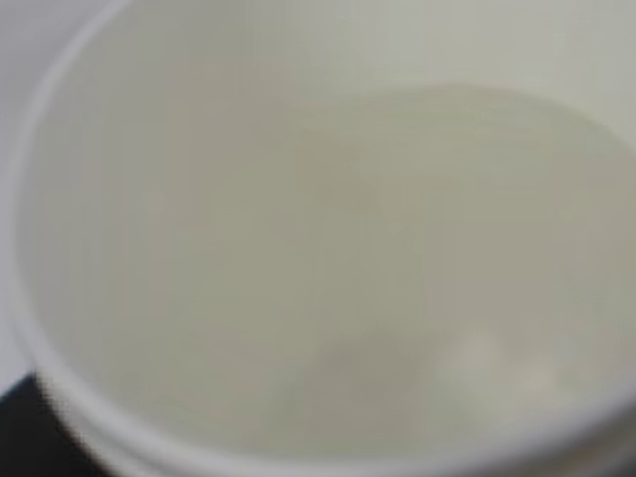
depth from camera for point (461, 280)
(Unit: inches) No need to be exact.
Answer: About 6 inches.
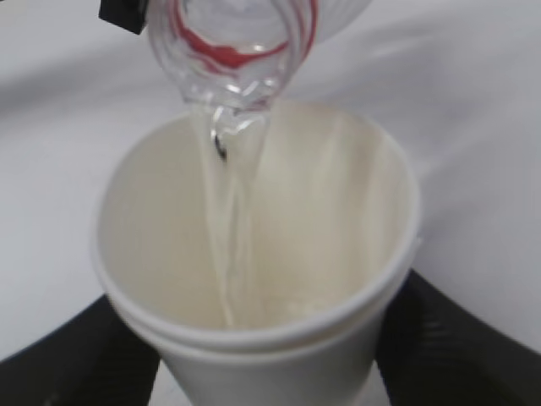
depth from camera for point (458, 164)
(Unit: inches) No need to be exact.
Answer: About 10 inches.
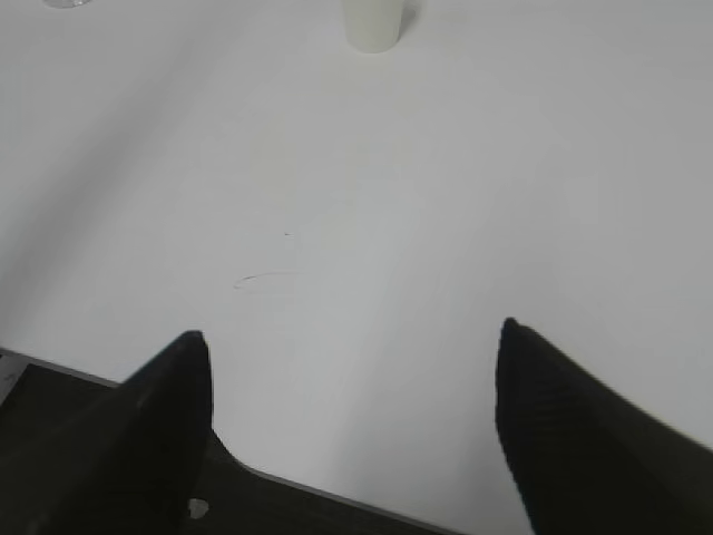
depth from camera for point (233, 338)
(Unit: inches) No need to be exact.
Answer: About 15 inches.
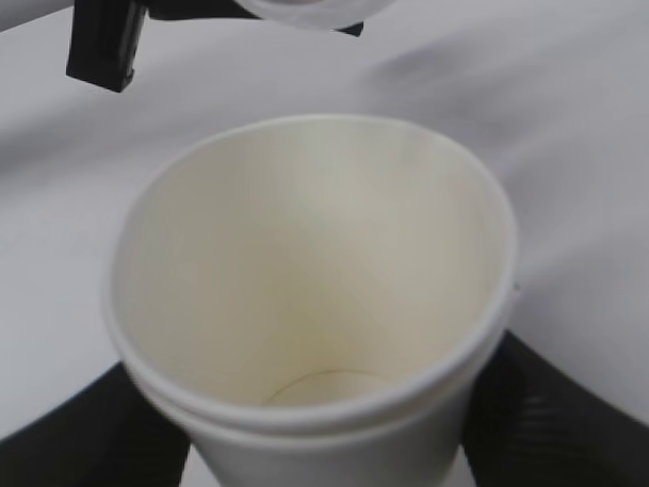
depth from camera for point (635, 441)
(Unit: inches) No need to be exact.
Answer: About 3 inches.
